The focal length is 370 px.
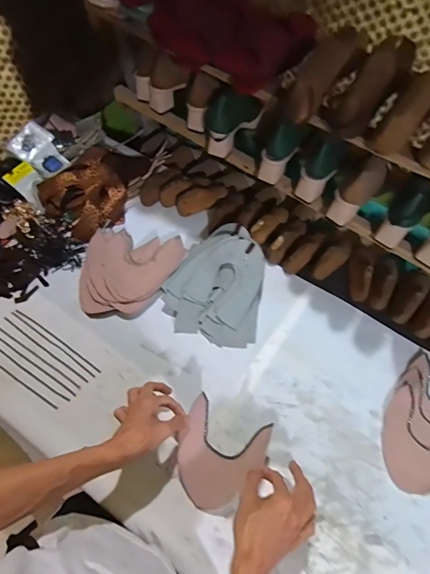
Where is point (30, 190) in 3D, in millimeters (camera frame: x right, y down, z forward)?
(-445, -232, 886)

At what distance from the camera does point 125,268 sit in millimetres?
822

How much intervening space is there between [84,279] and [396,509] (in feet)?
2.420

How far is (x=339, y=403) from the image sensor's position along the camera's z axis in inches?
27.31

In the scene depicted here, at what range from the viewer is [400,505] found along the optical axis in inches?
23.86

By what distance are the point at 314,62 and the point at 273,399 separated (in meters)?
0.582

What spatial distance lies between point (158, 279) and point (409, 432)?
56.4cm

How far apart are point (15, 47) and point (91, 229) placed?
506 mm

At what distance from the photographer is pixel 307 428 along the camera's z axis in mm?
677

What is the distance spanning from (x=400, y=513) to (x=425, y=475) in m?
0.079

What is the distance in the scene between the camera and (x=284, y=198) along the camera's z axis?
103.3cm

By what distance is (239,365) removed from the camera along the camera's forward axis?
0.720m

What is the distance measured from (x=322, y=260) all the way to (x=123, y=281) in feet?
1.430

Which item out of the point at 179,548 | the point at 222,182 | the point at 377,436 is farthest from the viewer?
the point at 222,182

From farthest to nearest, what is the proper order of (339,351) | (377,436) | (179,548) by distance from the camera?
(339,351)
(377,436)
(179,548)

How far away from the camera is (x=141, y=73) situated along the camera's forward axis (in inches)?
35.57

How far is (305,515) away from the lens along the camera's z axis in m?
0.499

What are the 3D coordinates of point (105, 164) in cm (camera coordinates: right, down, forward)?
(-26.8, -30.1, 90.0)

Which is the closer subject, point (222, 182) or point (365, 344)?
point (365, 344)

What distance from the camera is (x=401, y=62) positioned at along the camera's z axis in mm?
632

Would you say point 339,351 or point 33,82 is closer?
point 339,351

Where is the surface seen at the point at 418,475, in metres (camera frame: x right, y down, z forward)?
(0.349, 0.324, 0.624)

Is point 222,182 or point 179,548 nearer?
point 179,548
